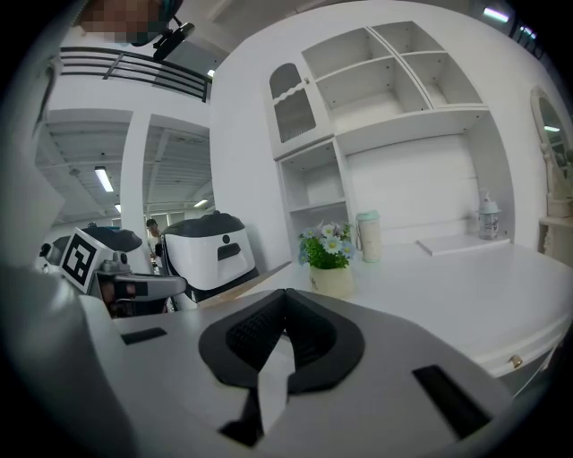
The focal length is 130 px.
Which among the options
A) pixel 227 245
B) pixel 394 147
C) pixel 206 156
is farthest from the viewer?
pixel 206 156

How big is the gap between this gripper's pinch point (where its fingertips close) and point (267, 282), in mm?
394

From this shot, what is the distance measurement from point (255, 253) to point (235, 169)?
31.41 inches

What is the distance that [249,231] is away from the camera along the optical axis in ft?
3.801

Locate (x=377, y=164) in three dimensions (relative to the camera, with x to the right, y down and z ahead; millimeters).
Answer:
(449, -311, 573)

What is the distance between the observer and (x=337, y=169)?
0.692m

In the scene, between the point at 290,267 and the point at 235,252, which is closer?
the point at 290,267

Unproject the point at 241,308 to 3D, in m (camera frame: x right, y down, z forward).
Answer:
(-0.027, 0.048, 0.070)

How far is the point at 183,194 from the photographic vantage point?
416.6 cm

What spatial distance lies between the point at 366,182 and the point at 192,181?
4.361 metres

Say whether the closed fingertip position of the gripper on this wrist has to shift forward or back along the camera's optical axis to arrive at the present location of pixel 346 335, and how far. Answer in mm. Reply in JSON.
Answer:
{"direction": "back", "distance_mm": 61}

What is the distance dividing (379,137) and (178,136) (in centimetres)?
266.9

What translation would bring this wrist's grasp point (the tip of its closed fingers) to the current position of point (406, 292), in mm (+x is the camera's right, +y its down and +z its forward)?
(282, 101, 130)

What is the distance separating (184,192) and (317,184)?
5096mm

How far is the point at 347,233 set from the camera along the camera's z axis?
32.7 centimetres

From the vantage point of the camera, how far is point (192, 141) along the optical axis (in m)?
1.847

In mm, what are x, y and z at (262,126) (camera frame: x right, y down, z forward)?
(-198, -792, 928)

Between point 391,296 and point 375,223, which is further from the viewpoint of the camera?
point 375,223

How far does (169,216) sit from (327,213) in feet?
20.463

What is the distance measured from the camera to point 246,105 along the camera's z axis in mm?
1001

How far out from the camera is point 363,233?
455 millimetres

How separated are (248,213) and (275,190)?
34.6 cm

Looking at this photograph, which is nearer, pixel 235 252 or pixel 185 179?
pixel 235 252

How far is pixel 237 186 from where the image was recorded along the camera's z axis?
1.179m

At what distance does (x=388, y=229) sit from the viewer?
58.6 cm

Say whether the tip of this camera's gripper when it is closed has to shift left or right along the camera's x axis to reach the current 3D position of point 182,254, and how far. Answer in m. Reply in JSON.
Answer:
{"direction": "left", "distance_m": 0.562}

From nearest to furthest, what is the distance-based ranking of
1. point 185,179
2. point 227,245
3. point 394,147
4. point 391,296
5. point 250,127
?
1. point 391,296
2. point 394,147
3. point 227,245
4. point 250,127
5. point 185,179
